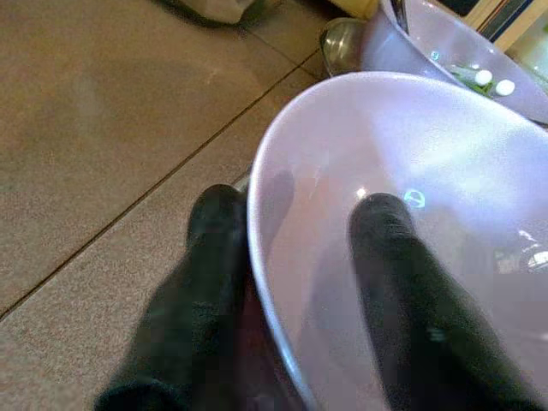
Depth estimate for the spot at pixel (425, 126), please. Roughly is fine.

In this image, the depth of the spot at pixel (425, 126) is roughly 14 cm.

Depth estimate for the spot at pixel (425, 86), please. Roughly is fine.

In this image, the depth of the spot at pixel (425, 86) is roughly 13 cm.

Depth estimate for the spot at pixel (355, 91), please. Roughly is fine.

In this image, the depth of the spot at pixel (355, 91) is roughly 13 cm.

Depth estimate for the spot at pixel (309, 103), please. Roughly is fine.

In this image, the depth of the spot at pixel (309, 103) is roughly 11 cm.

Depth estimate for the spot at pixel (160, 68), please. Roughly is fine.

In this image, the depth of the spot at pixel (160, 68) is roughly 20 cm.

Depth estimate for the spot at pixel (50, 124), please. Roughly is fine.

In this image, the depth of the spot at pixel (50, 124) is roughly 15 cm.

